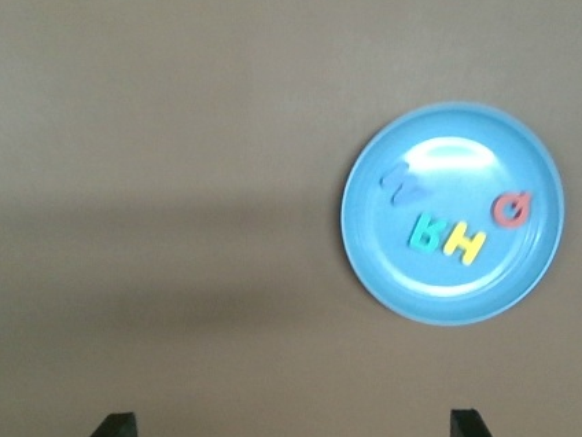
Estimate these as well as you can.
finger-to-blue plate at pixel x=452, y=209 gap - 0.36 metres
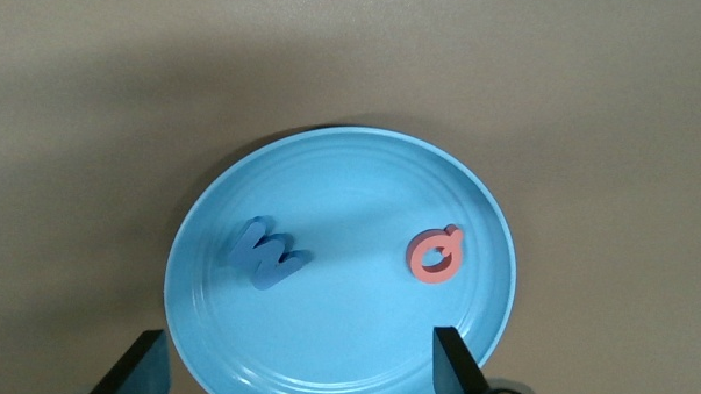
finger-to-blue plate at pixel x=317, y=355 gap - 0.13 metres
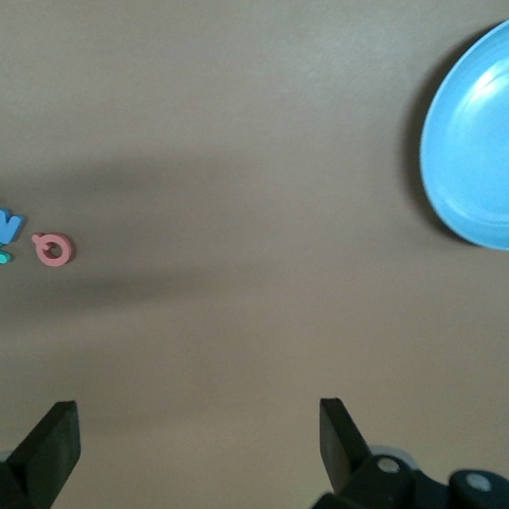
finger-to-blue plate at pixel x=492, y=143 gap - 0.35 metres
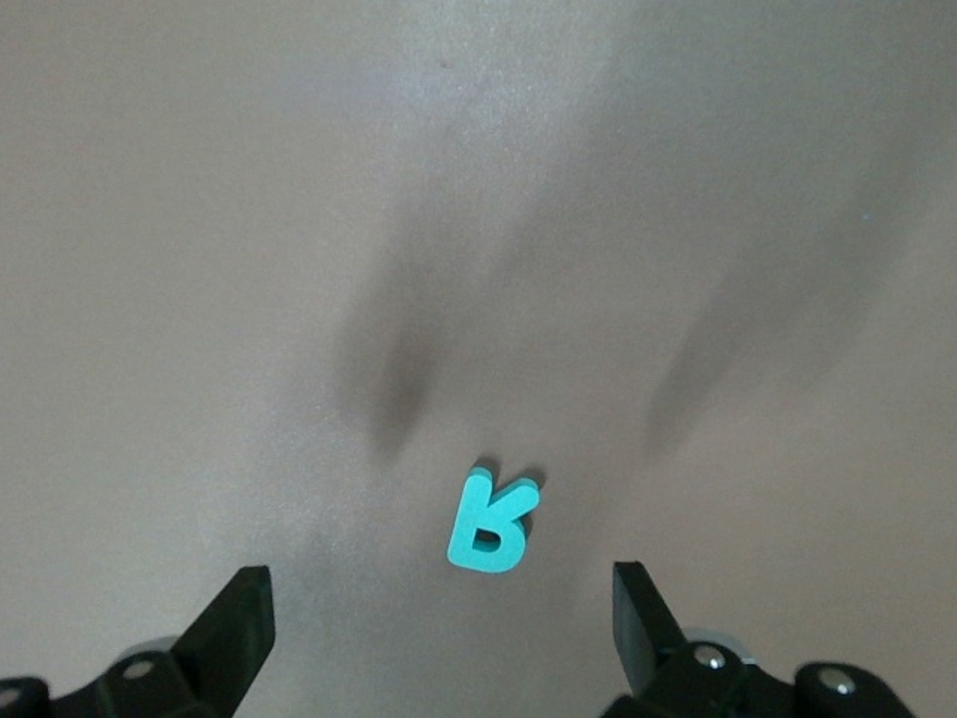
finger-to-teal letter at pixel x=483, y=512 gap - 0.04 metres
